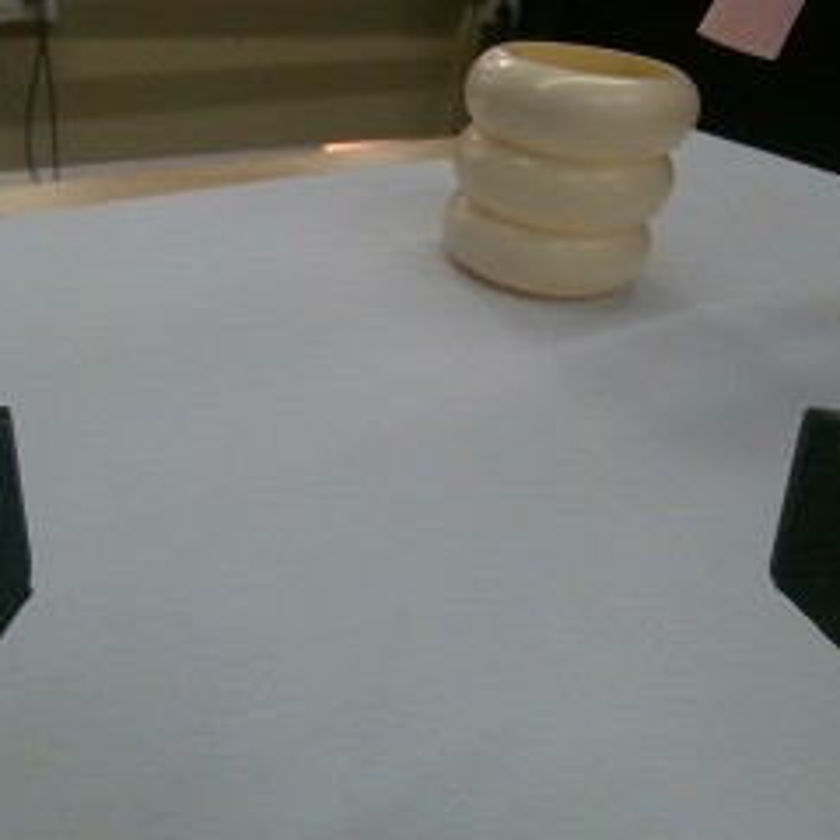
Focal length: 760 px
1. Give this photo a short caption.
Ringed cream container on a pale tabletop
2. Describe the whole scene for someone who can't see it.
A glossy cream object shaped like three stacked rings stands towards the back of a table with a pale grey-white surface. The dark tips of a gripper show at the left and right edges. Behind the table are a tan wall with hanging cables, a dark area, and a piece of pink material at the upper right.
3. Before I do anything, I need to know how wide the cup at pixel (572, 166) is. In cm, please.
9.7 cm
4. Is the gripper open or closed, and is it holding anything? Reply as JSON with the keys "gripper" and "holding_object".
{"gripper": "open", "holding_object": false}
